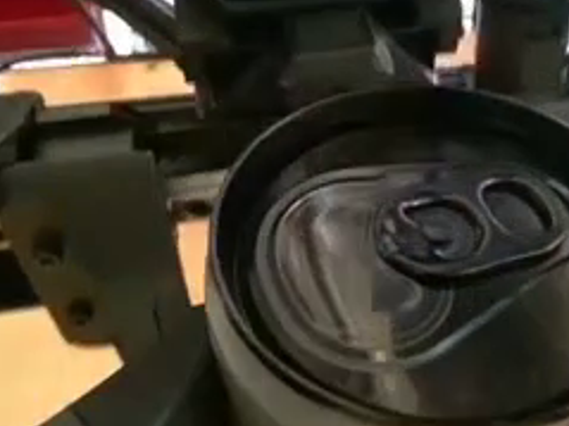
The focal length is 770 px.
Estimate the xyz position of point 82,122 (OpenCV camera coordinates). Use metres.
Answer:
(-0.038, -0.017, 0.152)

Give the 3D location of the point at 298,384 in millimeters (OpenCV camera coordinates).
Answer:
(2, 17, 77)

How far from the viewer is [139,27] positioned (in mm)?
410

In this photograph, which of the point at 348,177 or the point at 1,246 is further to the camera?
the point at 1,246

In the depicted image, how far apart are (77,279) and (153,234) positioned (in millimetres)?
18

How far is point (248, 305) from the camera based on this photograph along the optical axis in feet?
0.281

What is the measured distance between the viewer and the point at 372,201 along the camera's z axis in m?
0.094

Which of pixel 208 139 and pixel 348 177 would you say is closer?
pixel 348 177

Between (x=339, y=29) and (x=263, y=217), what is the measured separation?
71mm

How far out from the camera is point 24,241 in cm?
14.4

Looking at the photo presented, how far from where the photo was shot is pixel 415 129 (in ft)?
0.333

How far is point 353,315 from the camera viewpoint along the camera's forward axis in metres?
0.083

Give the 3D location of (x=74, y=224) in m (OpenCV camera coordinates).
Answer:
(-0.037, 0.002, 0.141)

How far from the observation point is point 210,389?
85 millimetres

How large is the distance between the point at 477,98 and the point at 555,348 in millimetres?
36

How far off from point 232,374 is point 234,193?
0.072 feet

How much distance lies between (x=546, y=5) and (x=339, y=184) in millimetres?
366

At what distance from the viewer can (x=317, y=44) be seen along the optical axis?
154 mm

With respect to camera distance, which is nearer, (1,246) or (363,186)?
(363,186)

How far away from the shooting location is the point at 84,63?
590 mm
